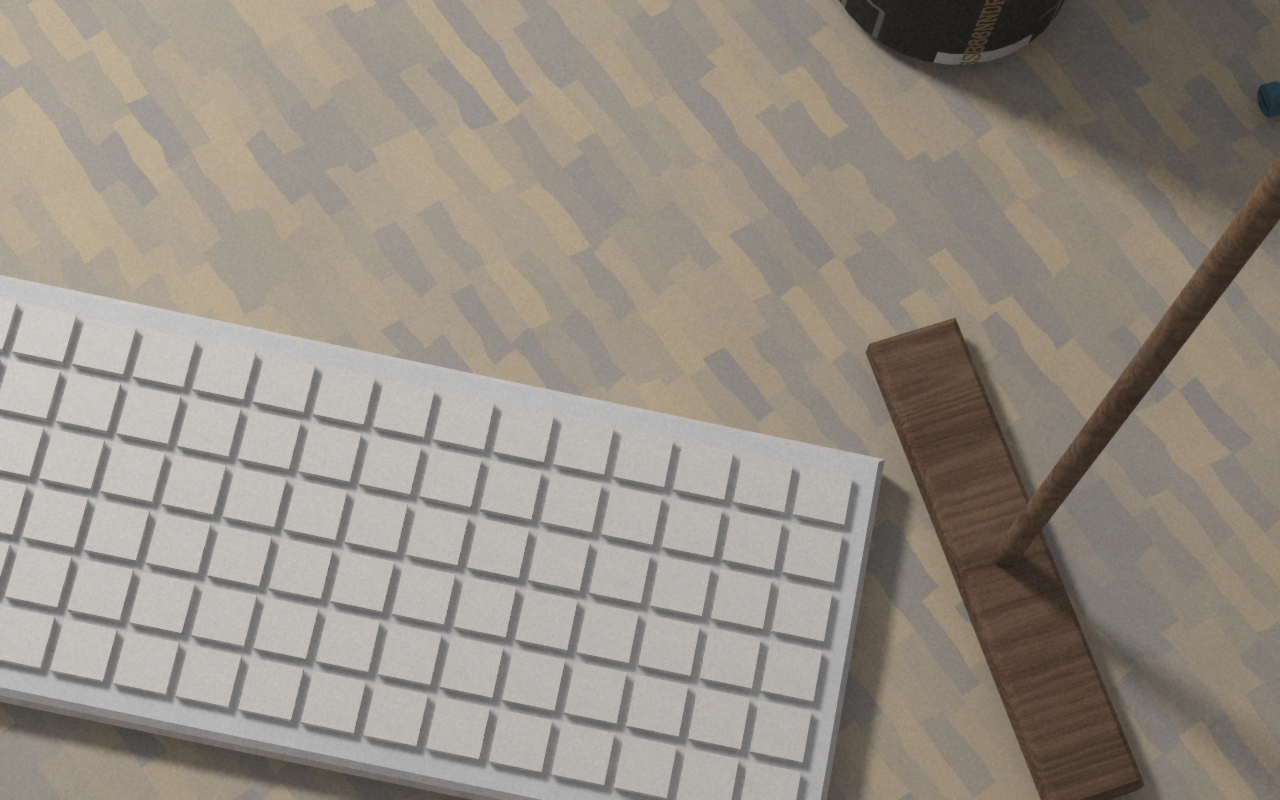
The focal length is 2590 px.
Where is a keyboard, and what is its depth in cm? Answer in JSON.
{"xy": [414, 564], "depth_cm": 79.1}
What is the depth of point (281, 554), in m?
0.786
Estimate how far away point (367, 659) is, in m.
0.777
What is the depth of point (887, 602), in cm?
81.2
